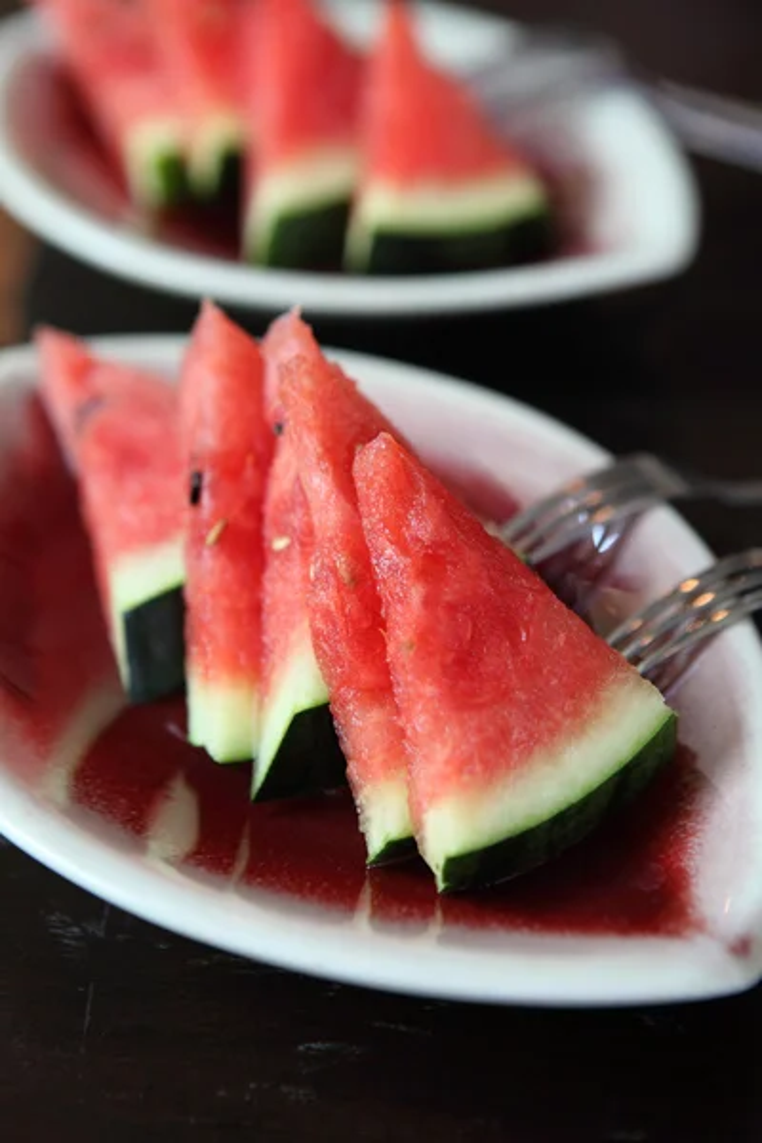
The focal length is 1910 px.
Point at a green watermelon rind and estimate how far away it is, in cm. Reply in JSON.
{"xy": [564, 820], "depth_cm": 36.5}
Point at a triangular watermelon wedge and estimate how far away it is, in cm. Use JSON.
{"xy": [349, 599], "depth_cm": 37.6}
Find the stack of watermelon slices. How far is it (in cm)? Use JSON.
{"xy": [343, 606], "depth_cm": 37.6}
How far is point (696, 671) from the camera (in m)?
0.409
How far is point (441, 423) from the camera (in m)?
0.474
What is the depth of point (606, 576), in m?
0.434
